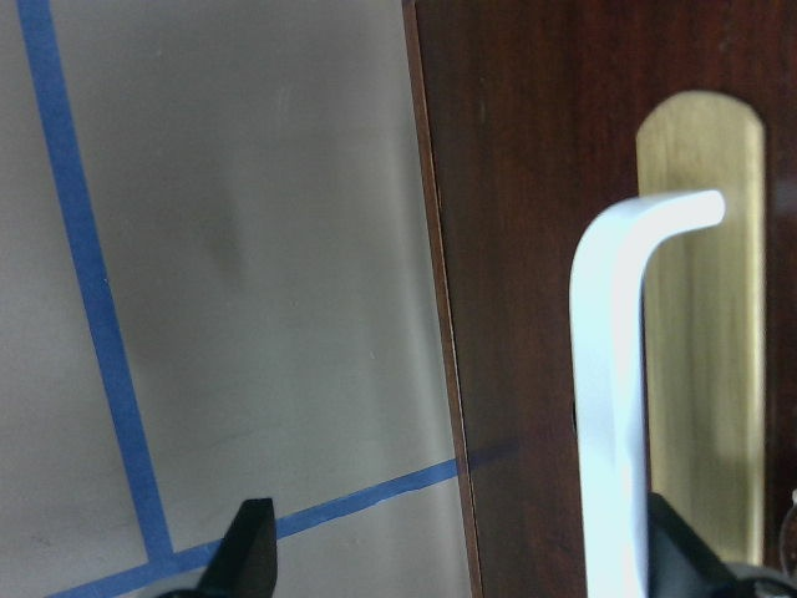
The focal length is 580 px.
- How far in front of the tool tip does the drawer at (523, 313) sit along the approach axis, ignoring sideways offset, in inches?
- About 2.3 in.
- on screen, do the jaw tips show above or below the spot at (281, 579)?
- Above.
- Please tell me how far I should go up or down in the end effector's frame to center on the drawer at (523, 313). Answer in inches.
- Up: 1.8 in.
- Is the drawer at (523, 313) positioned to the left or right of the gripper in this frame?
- Right.
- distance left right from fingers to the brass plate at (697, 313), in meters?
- Right: 0.054 m.
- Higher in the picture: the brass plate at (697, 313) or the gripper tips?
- The brass plate at (697, 313).
